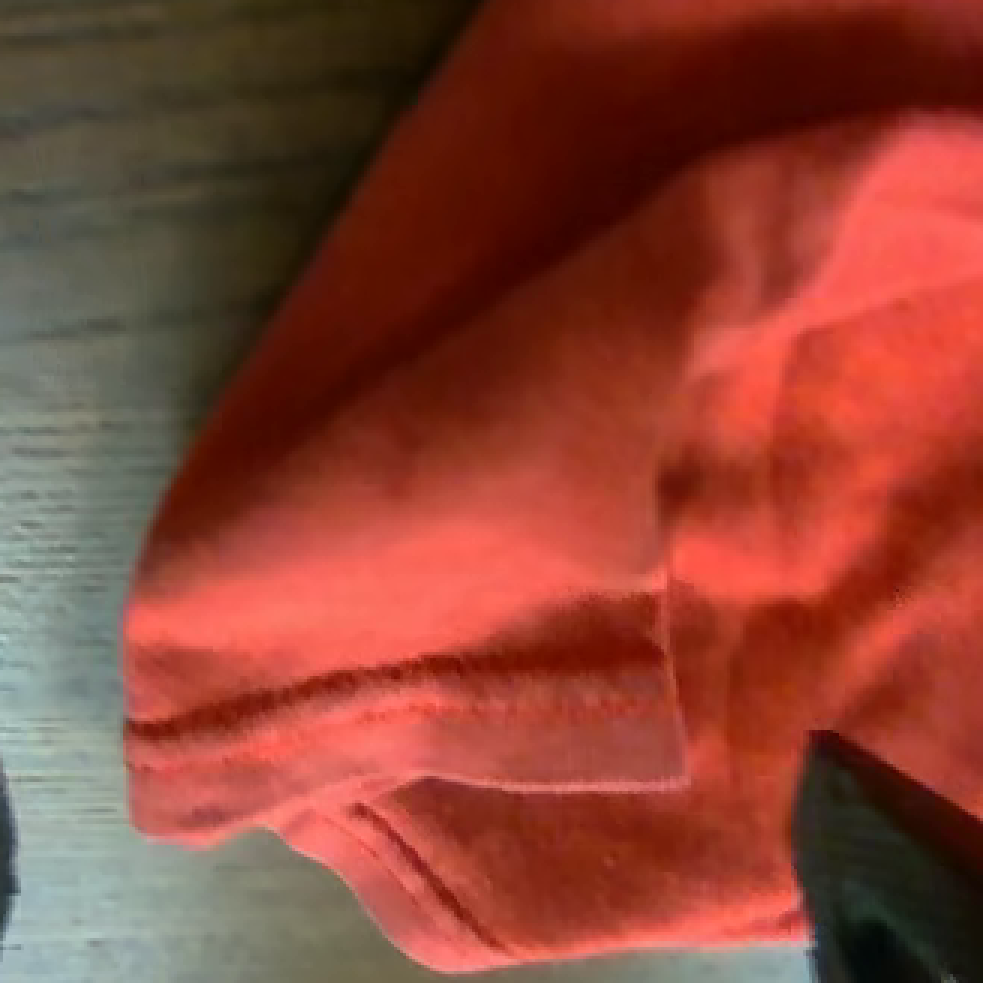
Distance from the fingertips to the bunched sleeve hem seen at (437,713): 0.019 m.
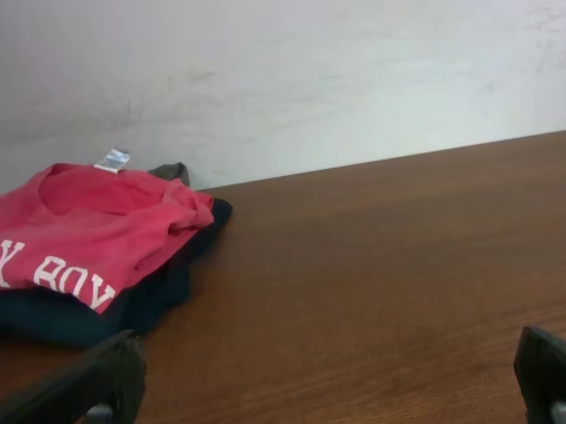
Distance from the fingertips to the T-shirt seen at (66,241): 0.330 m.
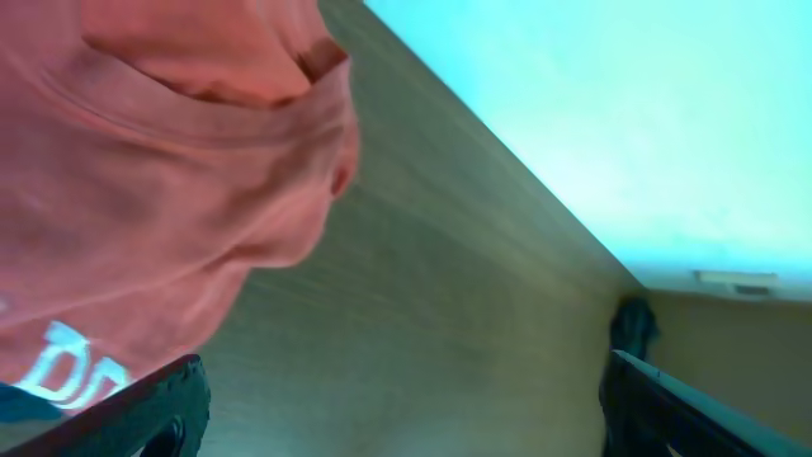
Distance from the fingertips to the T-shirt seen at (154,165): 0.128 m.
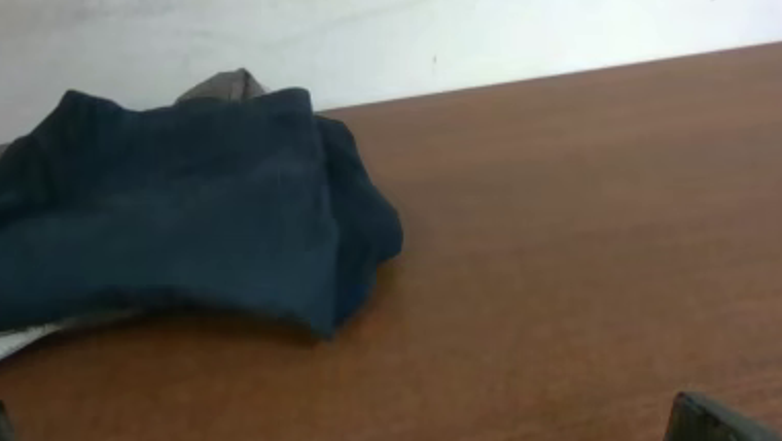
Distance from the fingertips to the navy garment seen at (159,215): 0.322 m.
